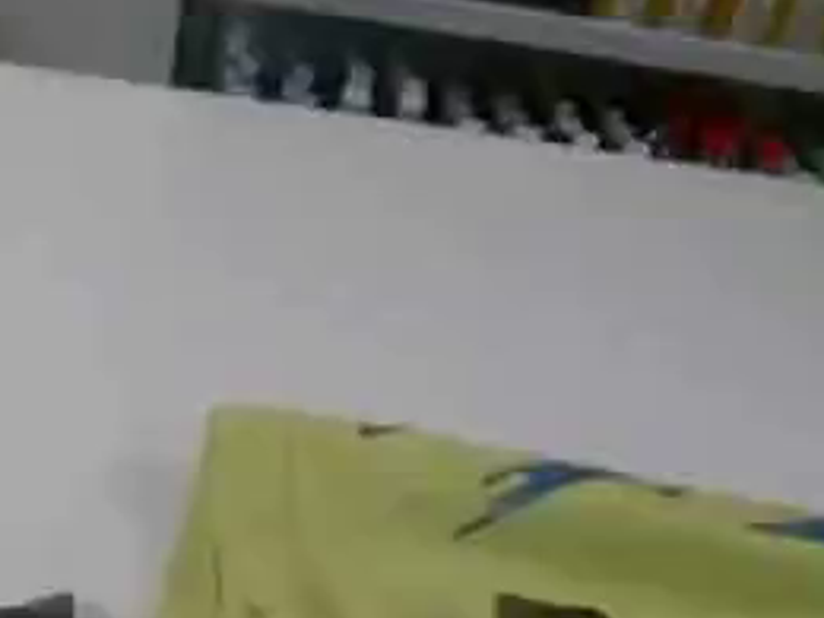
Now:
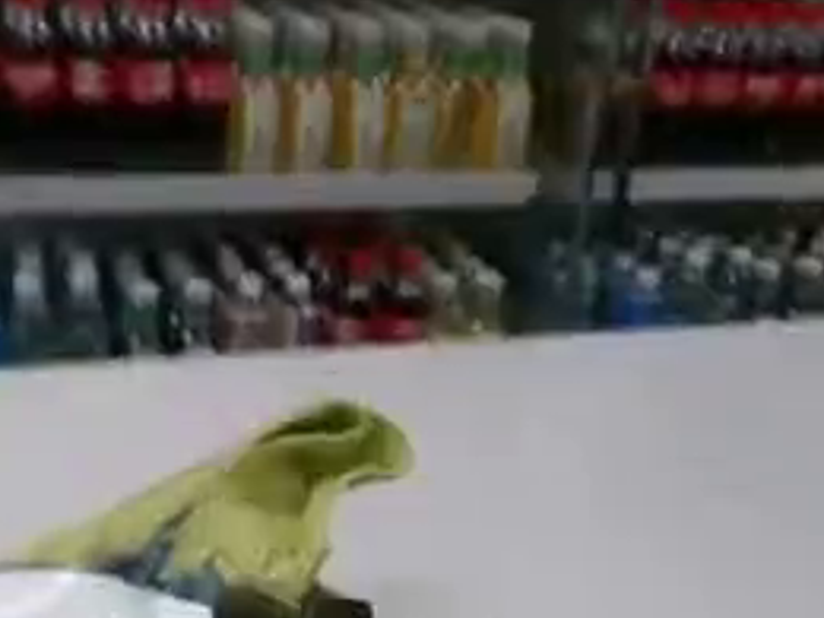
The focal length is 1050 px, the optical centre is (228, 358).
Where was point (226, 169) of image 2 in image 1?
[589, 10]
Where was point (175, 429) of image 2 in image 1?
[558, 205]
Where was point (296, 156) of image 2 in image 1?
[671, 9]
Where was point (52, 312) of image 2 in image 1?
hidden
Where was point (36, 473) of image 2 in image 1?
[413, 211]
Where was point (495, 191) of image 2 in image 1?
out of view
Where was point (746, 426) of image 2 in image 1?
out of view
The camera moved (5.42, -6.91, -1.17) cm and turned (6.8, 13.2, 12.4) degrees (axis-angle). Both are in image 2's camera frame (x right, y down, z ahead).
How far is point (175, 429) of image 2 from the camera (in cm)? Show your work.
Match in image 1: (558, 205)
Lens distortion: small
Without the rotation = (558, 205) rotated by (-6.8, -13.2, -12.4) degrees = (280, 296)
Parallax in y = 296 - 429 = -133 px
Pixels from centre = 296 - 358 = -62 px
Depth = (focal length * move down - pixels from centre * move ahead) / parallax = (1050 * (-6.91) - (-62) * (-1.17)) / (-133) = (-7255.5 - 72.54) / (-133) = -7328.04 / (-133) = 55.1 cm
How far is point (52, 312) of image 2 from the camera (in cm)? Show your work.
Match in image 1: hidden, so can't triangulate
Depth by eye: about 135.8 cm
